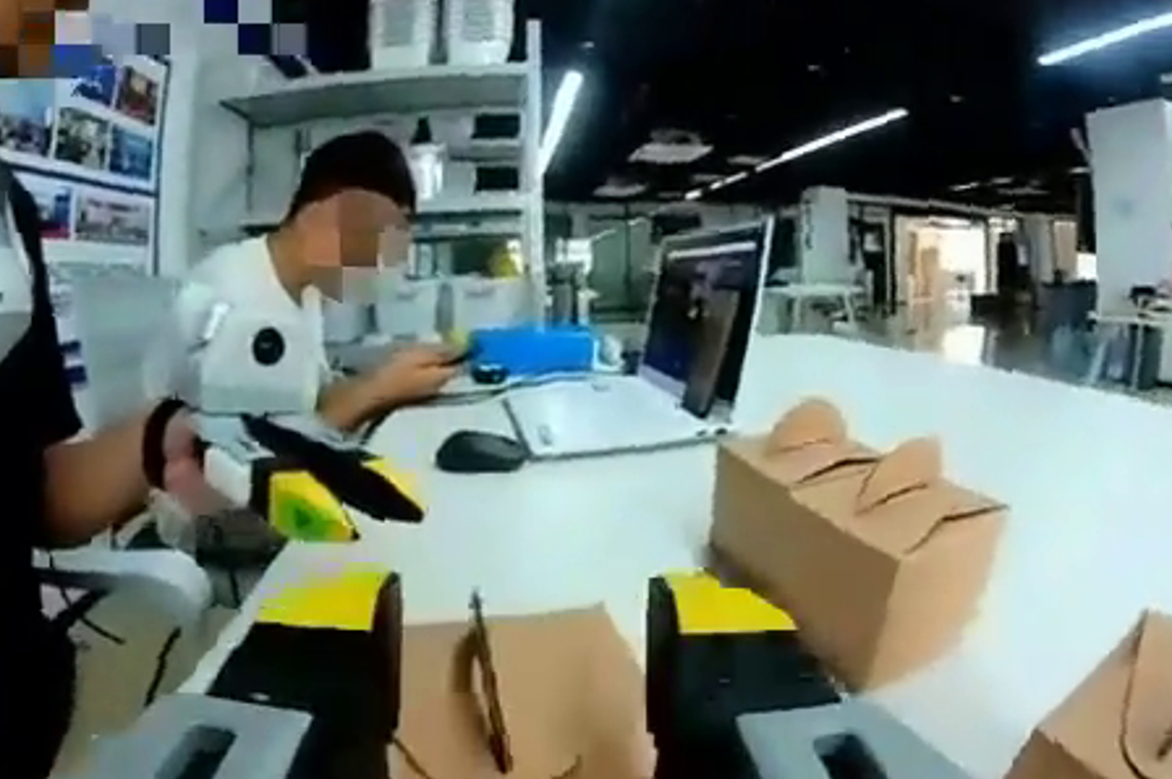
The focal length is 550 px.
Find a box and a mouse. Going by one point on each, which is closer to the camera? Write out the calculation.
Box: pixel (872, 550), depth ≈ 19.5 cm
Mouse: pixel (466, 453), depth ≈ 57.0 cm
Comparison: 19.5 < 57.0
Closer: box
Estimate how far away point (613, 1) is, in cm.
303.2
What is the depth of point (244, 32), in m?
2.427
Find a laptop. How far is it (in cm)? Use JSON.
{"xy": [676, 401], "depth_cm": 74.6}
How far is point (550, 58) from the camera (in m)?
3.918
